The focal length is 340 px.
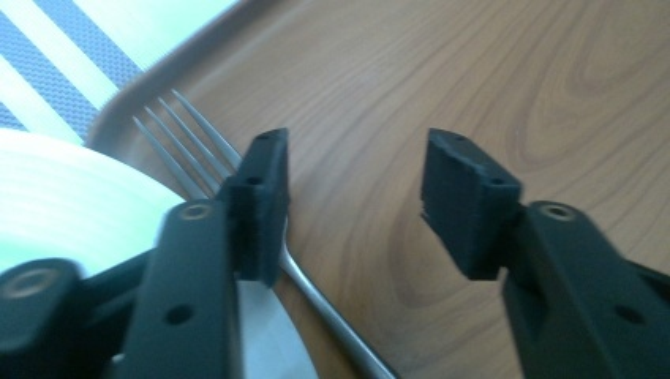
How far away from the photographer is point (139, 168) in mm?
125

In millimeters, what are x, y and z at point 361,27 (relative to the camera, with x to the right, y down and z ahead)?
(11, -70, 147)

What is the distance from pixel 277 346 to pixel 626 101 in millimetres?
178

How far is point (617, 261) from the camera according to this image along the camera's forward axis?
6.3cm

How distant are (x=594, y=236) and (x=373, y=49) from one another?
4.28 inches

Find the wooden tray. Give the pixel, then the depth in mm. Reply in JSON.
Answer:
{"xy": [489, 71], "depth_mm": 149}

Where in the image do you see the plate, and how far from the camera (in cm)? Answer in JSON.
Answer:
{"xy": [54, 196], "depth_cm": 9.5}

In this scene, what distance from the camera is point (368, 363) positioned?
11.9 centimetres

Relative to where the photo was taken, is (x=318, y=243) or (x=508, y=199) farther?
(x=318, y=243)

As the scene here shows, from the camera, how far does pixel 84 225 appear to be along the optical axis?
0.314 ft

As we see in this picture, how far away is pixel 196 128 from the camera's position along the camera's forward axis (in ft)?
0.42

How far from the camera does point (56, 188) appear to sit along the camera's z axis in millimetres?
95

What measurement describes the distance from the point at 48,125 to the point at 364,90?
0.12 m

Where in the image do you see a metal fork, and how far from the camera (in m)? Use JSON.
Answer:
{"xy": [204, 147], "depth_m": 0.129}

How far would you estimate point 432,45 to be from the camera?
149mm

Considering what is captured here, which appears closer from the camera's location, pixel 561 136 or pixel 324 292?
pixel 324 292

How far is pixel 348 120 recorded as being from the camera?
138 millimetres

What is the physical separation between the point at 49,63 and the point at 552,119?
0.21 metres

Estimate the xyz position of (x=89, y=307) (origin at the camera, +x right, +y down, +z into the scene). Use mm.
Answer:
(-46, 22, 64)

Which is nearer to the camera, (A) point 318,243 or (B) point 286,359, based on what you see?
(B) point 286,359
